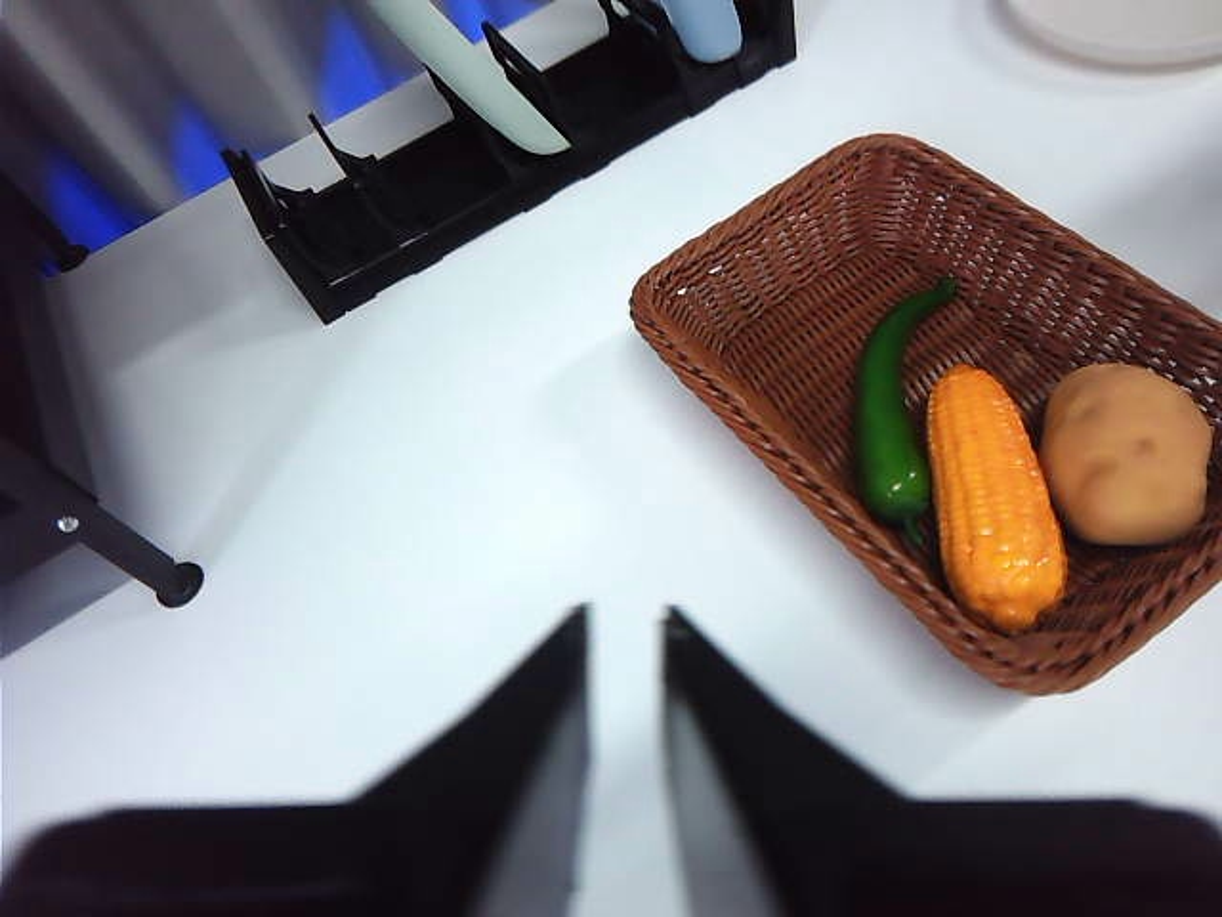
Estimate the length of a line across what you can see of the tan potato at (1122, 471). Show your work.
Actual span ≈ 8.0 cm
Opposite edges: (1113, 544), (1136, 368)
Apparent span = √((1136 − 1113)² + (544 − 368)²) = 177 px
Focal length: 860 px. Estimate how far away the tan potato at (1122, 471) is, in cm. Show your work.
Depth = focal length × actual span / apparent span = 860 × 8.0 / 177 = 38.9 cm
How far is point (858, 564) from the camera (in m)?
0.432
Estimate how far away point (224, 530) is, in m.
0.531
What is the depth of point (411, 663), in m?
0.457
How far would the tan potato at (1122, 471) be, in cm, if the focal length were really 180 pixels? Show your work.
Depth = focal length × actual span / apparent span = 180 × 8.0 / 177 = 8.1 cm
